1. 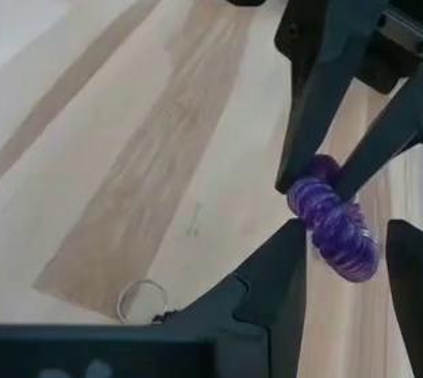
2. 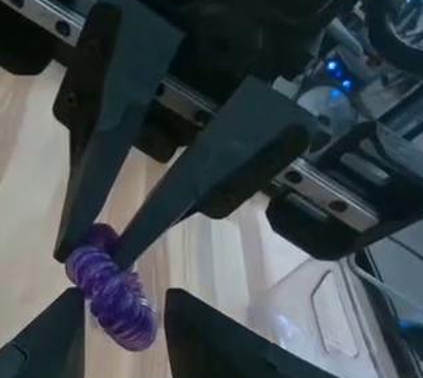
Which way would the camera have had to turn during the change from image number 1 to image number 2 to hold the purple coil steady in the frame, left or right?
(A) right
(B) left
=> B
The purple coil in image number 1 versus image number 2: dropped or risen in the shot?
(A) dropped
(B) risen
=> B
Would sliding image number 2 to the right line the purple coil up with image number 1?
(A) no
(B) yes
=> B
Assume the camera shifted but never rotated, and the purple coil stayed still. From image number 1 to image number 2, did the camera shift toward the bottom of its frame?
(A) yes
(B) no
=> B
